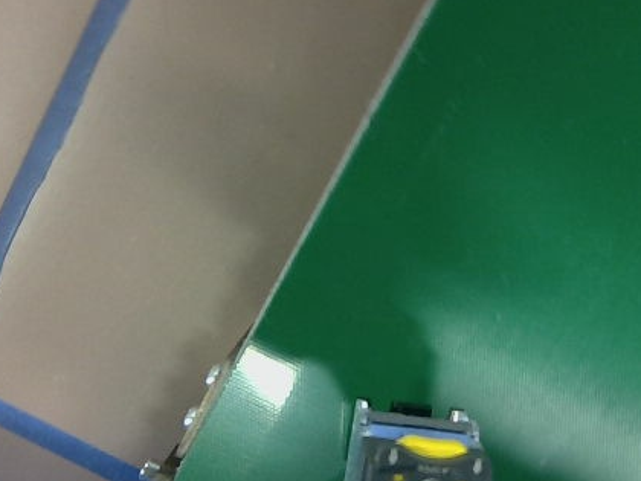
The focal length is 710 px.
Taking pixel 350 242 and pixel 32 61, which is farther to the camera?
pixel 32 61

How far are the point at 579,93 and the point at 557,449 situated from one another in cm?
10.0

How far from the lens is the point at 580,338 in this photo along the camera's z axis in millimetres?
193

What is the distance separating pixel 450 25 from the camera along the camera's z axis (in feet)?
0.619

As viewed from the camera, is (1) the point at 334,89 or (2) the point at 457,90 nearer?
(2) the point at 457,90

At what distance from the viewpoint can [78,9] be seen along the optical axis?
0.264 meters

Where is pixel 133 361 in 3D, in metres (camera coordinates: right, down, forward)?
(-0.071, 0.046, 0.275)

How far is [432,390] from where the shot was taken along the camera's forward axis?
197mm

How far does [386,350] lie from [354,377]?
0.040 ft

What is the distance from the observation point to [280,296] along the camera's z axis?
19.7 cm

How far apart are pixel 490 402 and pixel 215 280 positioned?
118 millimetres

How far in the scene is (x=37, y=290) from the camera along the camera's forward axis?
10.79 inches

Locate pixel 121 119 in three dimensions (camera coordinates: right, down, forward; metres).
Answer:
(-0.072, -0.043, 0.267)

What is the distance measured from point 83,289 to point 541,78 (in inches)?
7.13

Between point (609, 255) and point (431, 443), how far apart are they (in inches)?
3.19

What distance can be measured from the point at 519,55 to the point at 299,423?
11.8 cm

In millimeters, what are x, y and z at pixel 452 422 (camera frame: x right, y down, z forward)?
(33, 45, 173)

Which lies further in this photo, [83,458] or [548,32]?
[83,458]

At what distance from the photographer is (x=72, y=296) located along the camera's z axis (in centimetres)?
27.4

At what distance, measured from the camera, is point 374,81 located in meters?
0.260

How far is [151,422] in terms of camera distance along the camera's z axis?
0.276 meters
